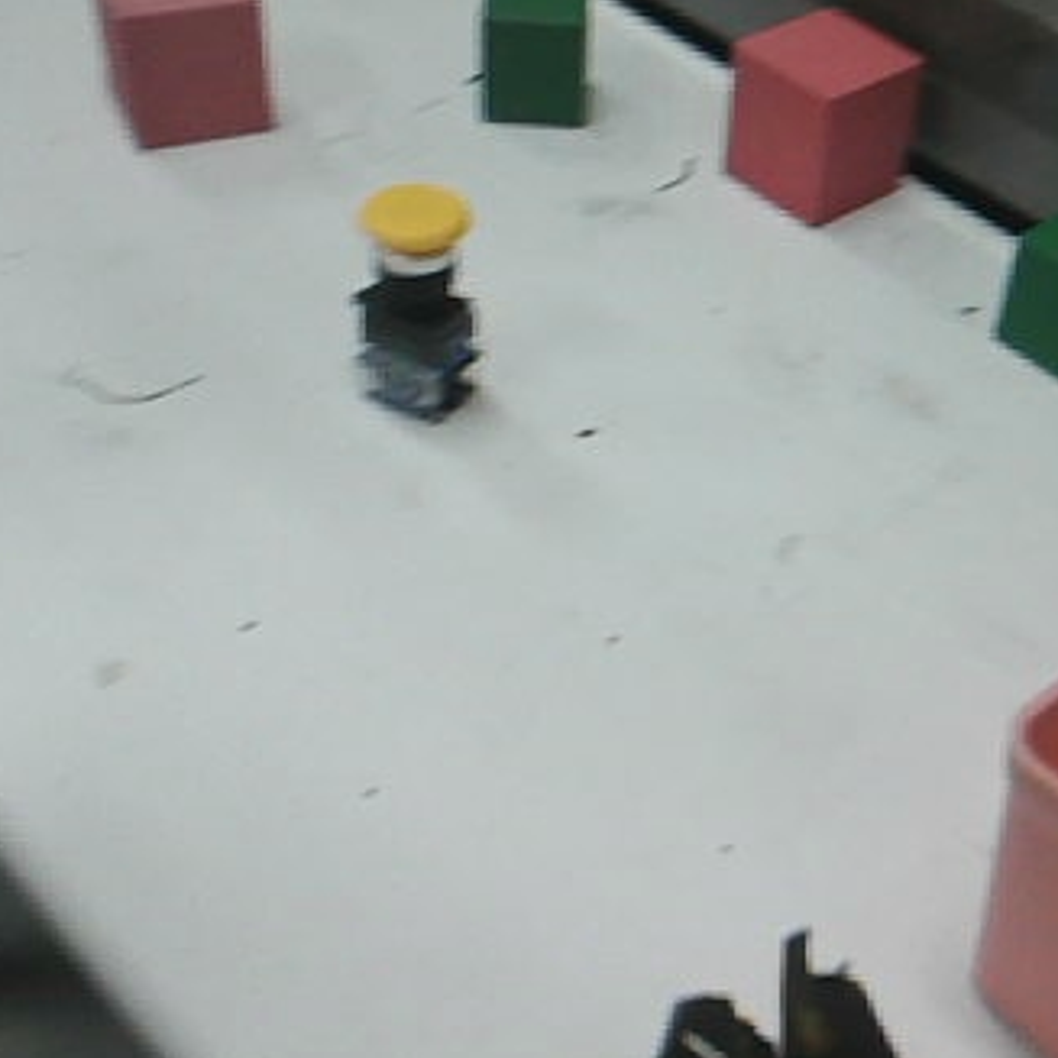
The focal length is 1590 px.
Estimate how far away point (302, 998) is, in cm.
42.3
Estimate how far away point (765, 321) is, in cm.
65.5
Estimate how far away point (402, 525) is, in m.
0.552
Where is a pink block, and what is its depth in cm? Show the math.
Location: (823, 85)
Edge pixels: (818, 222), (833, 12)
Apparent size = √((833 - 818)² + (222 - 12)²) = 211 px
Real size ≈ 9.2 cm
Distance from the camera = focal length × real size / apparent size = 1590 × 9.2 / 211 = 69.3 cm
